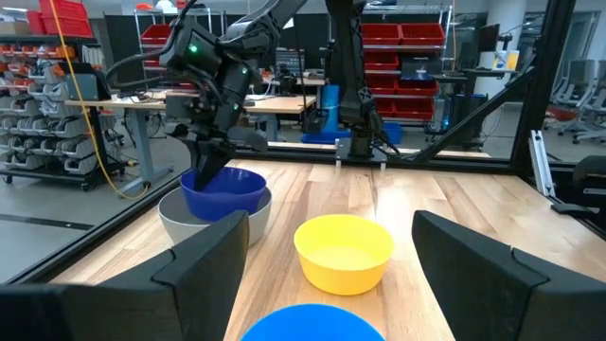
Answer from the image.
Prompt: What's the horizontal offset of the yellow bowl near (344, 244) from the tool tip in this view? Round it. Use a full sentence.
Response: Taken left-right from the claw, the yellow bowl near (344, 244) is located 4 centimeters to the right.

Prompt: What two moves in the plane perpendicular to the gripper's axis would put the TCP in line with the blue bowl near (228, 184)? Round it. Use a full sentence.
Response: The alignment correction needed for the blue bowl near (228, 184) in the gripper's frame is 14 centimeters to the left and 13 centimeters down.

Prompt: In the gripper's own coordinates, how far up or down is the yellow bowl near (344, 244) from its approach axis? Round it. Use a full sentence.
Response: In the end effector frame, the vertical misalignment between the approach axis and the yellow bowl near (344, 244) is 18 centimeters down.

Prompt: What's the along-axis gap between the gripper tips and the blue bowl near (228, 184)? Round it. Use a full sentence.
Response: In the pointing direction, the distance still to close between the jaws and the blue bowl near (228, 184) is 36 centimeters.

